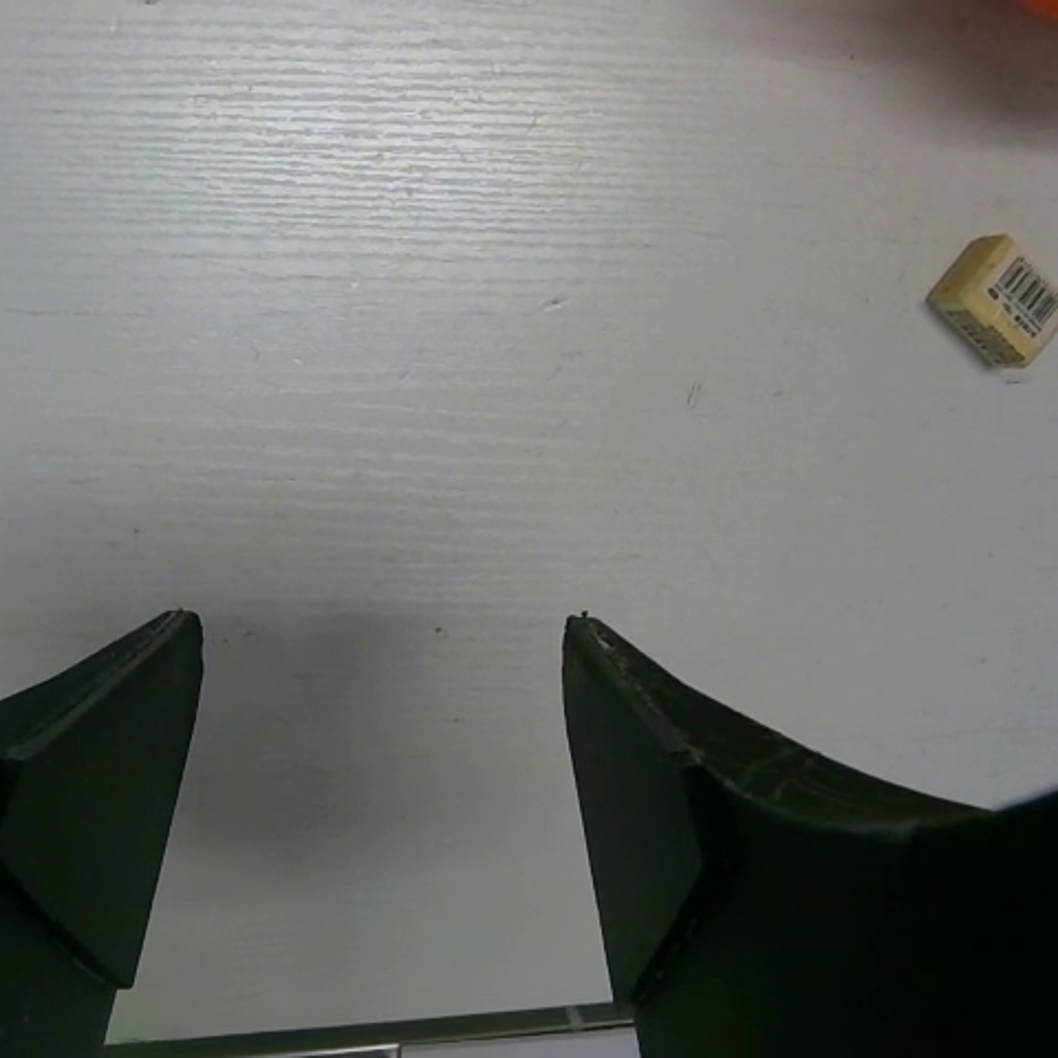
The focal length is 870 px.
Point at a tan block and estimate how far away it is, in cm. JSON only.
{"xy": [1001, 300], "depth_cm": 23.8}
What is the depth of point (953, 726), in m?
0.283
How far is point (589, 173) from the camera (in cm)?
22.7
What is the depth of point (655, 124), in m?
0.227
